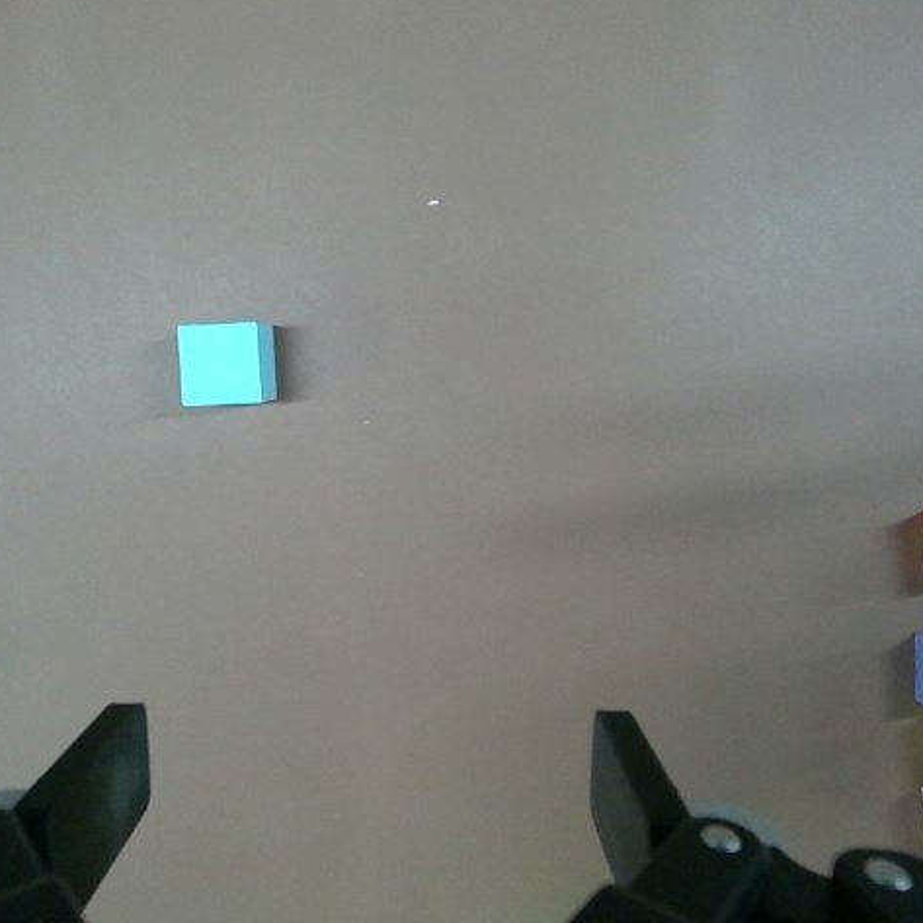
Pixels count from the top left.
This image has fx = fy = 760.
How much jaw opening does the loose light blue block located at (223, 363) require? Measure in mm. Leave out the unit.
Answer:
71
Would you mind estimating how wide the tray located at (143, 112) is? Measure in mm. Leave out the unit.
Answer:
tray not found
